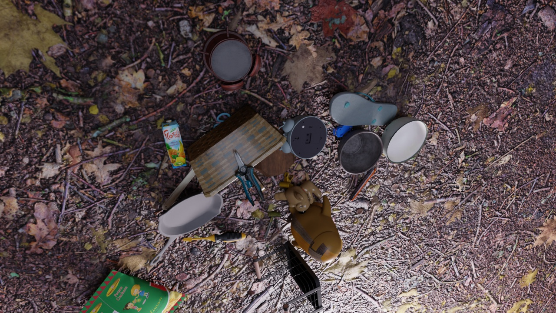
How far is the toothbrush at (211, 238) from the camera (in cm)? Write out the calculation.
Edges: (184, 238), (245, 237)
Actual span across the view: about 18.6 cm
Span in the image = sqrt((245 - 184)^2 + (238 - 237)^2) = 61 px
Focal length: about 400 px
Distance from the camera = focal length * actual span / span in the image = 400 * 18.6 / 61 = 122.0 cm
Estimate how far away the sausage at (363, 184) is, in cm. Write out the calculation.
Edges: (375, 167), (349, 200)
Actual span across the view: about 13.8 cm
Span in the image = sqrt((375 - 349)^2 + (200 - 167)^2) = 42 px
Distance from the camera = focal length * actual span / span in the image = 400 * 13.8 / 42 = 131.4 cm
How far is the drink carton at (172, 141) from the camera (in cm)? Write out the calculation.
Edges: (168, 120), (179, 167)
Actual span across the view: about 12.5 cm
Span in the image = sqrt((179 - 168)^2 + (167 - 120)^2) = 48 px
Distance from the camera = focal length * actual span / span in the image = 400 * 12.5 / 48 = 104.2 cm
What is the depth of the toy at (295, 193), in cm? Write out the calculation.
Edges: (276, 200), (311, 181)
Actual span across the view: about 12.0 cm
Span in the image = sqrt((311 - 276)^2 + (200 - 181)^2) = 40 px
Distance from the camera = focal length * actual span / span in the image = 400 * 12.0 / 40 = 120.0 cm
